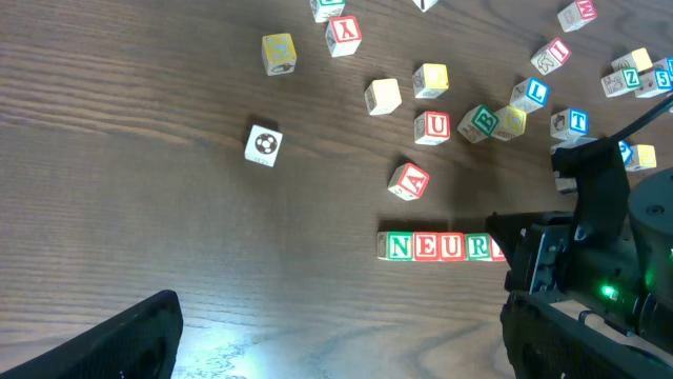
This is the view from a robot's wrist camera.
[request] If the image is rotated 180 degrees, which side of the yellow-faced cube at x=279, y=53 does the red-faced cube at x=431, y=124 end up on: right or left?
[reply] left
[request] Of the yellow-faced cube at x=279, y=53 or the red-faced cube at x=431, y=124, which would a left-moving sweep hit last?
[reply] the yellow-faced cube
